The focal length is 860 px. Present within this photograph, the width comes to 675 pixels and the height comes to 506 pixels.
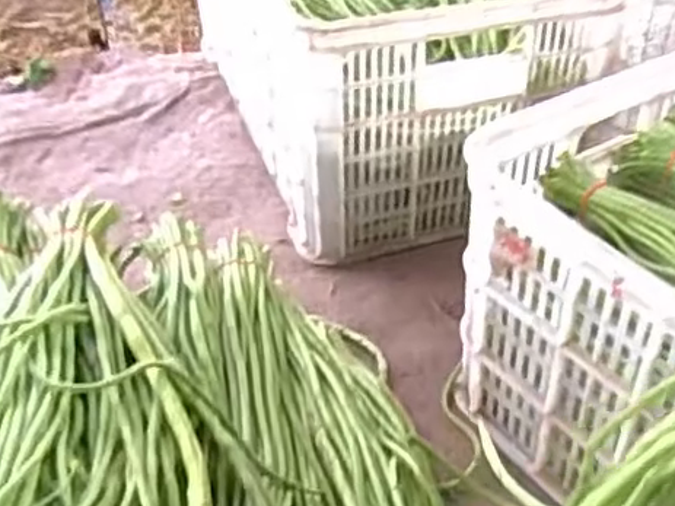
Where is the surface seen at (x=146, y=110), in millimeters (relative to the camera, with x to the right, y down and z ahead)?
(-271, -206, 1331)

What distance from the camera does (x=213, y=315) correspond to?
819 mm

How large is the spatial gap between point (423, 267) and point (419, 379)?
15.9cm

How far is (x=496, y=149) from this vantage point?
751mm

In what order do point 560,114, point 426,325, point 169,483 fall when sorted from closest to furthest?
1. point 169,483
2. point 560,114
3. point 426,325

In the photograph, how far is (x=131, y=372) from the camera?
27.95 inches

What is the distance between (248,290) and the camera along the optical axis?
862 millimetres

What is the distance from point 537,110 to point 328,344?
0.305 metres

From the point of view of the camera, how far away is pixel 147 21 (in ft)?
8.613

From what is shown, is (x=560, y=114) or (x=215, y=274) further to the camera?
(x=215, y=274)

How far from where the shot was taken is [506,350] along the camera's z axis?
79.4 centimetres

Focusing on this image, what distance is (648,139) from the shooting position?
769 mm

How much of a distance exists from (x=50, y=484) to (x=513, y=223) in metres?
0.397

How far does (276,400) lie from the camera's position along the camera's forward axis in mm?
796

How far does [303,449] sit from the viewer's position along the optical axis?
770 mm

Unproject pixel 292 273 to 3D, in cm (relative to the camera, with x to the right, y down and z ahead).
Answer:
(-5.1, 2.6, 105.4)

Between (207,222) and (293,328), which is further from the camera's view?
(207,222)

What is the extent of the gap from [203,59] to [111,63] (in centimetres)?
14.5

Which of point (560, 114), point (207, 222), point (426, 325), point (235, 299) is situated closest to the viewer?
point (560, 114)

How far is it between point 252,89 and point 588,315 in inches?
25.00

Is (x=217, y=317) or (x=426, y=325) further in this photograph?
(x=426, y=325)

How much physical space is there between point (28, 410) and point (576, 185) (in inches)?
18.33

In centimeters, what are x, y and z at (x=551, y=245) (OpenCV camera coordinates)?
(17.3, -0.6, 67.7)
